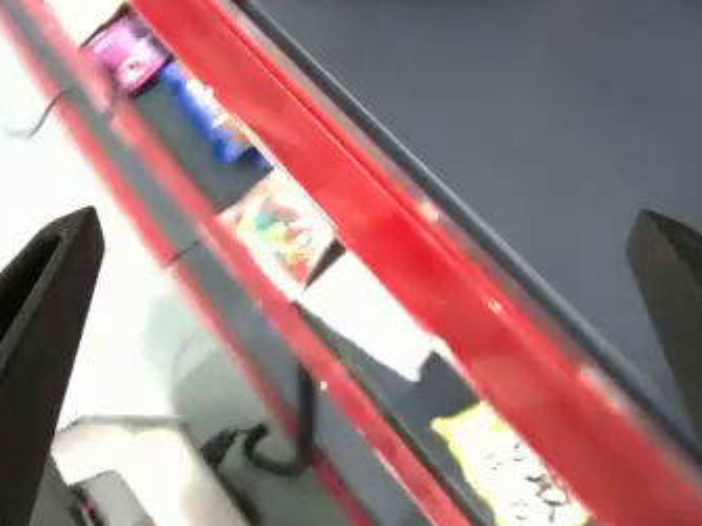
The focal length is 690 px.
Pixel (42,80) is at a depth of 140.5 centimeters.
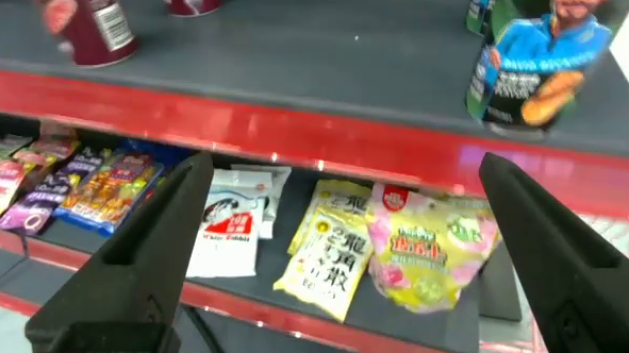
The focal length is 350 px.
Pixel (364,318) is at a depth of 56.1 centimeters.
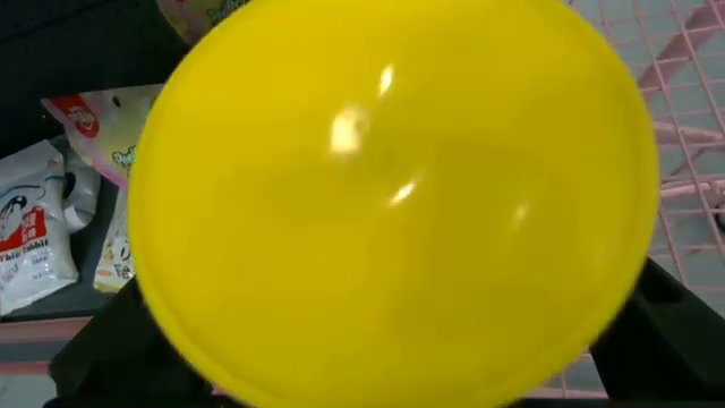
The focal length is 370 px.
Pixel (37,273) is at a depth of 48.0 centimeters.
